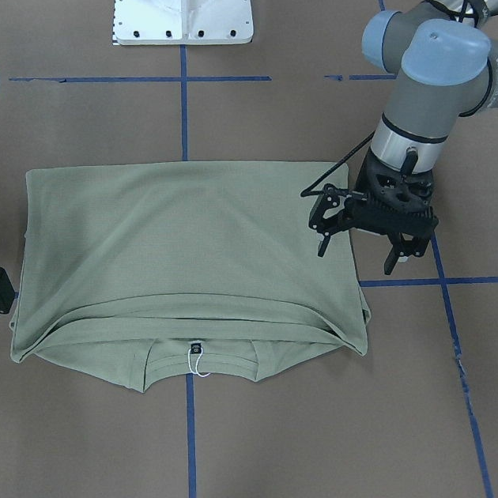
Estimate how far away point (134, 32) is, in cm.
101.5
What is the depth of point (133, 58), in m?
1.01
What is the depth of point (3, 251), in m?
0.85
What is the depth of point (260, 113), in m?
0.97
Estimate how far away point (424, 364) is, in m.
0.81
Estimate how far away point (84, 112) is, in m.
0.96
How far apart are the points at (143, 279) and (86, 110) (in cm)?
33.6
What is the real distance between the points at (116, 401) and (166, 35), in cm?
65.2
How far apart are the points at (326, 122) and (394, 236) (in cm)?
34.9
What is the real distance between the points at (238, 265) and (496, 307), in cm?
40.5
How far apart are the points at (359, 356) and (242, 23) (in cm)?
64.7
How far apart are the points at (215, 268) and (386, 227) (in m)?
0.28
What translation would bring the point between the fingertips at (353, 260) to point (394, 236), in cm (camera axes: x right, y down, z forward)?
3.7, -3.4, -5.9
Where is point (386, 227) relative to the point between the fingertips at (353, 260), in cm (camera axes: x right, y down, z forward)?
2.5, -4.6, -6.8
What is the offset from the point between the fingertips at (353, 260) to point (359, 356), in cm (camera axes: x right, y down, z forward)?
2.1, 14.4, 5.3
